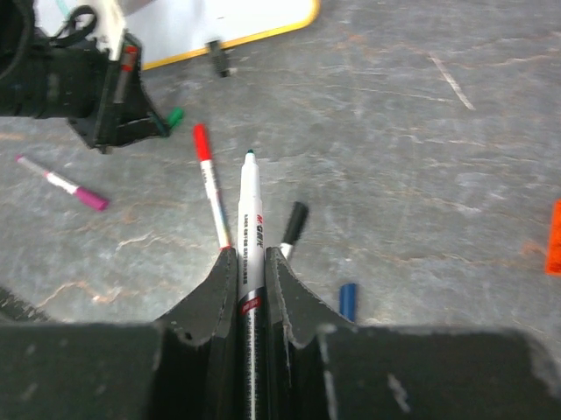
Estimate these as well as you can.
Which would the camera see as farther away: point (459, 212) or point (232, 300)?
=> Point (459, 212) is farther.
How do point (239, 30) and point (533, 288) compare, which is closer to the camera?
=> Point (533, 288) is closest.
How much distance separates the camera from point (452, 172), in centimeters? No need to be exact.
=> It's 35 cm away.
